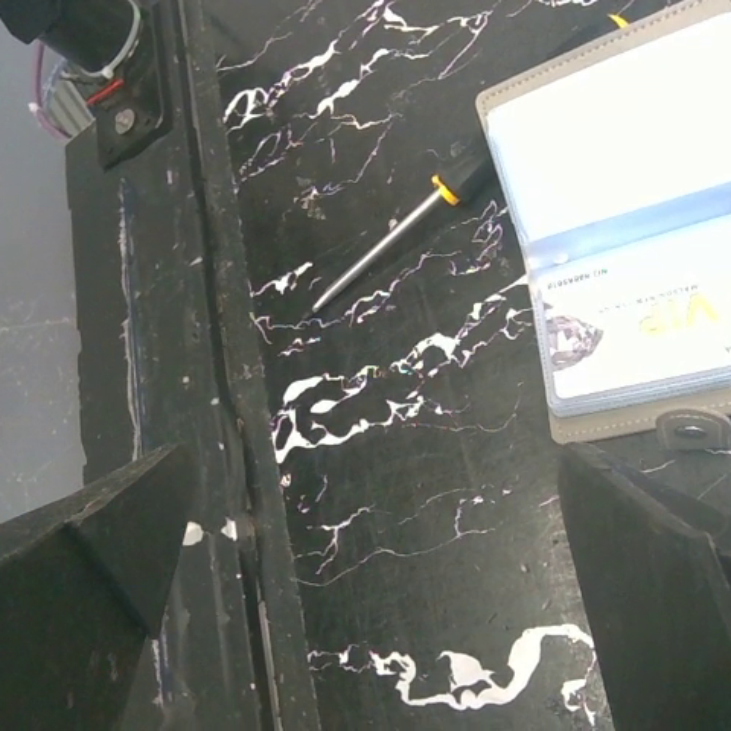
the screwdriver at <465, 175> side relative to gripper (left/right): right
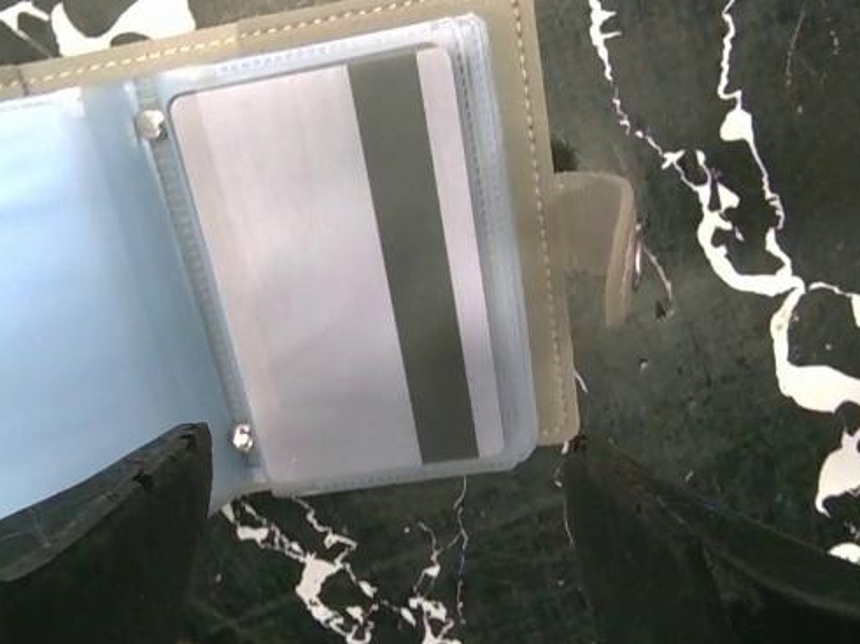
the striped credit card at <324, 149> side relative to gripper (left/right): left
